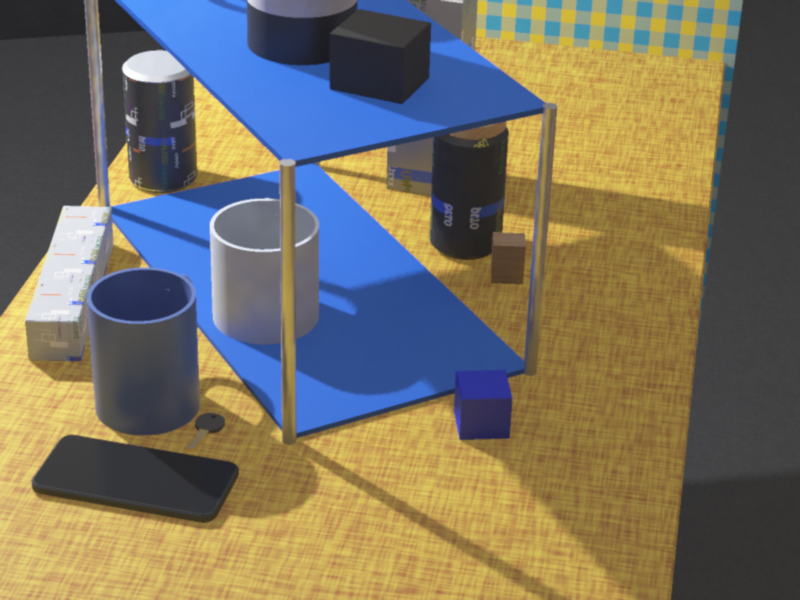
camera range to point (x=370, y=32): 4.5 feet
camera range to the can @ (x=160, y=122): 5.6 feet
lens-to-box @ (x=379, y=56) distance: 4.5 feet
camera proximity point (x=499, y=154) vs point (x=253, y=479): point (x=253, y=479)
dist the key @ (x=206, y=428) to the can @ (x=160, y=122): 1.3 feet
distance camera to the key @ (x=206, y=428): 4.7 feet
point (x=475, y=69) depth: 4.7 feet
